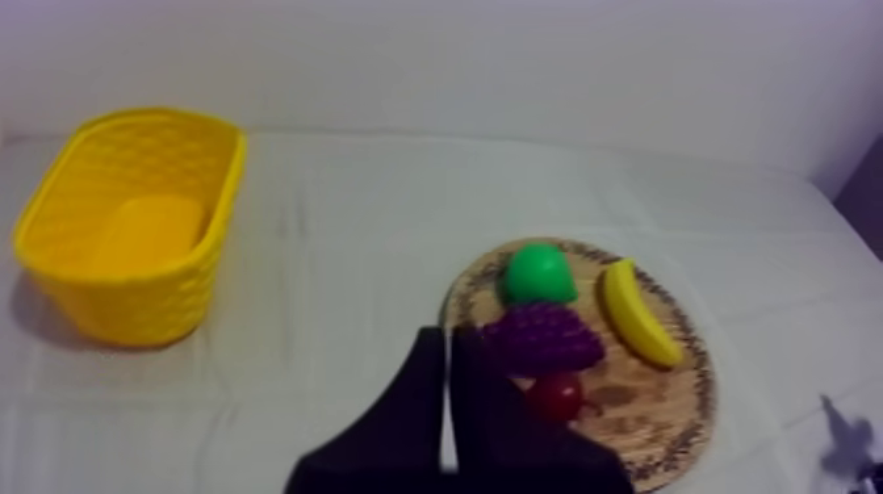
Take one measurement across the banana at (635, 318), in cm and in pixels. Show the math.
Real size ~ 4.2 cm
Edge pixels: (617, 329), (650, 311)
Apparent size = sqrt((650 - 617)**2 + (329 - 311)**2) = 38 px
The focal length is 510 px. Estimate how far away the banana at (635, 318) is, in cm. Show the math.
Depth = focal length * real size / apparent size = 510 * 4.2 / 38 = 56.4 cm
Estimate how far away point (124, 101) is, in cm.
58.0
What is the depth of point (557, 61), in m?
0.72
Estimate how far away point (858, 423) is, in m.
0.51
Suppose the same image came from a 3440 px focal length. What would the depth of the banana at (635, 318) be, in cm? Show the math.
Depth = focal length * real size / apparent size = 3440 * 4.2 / 38 = 380.2 cm
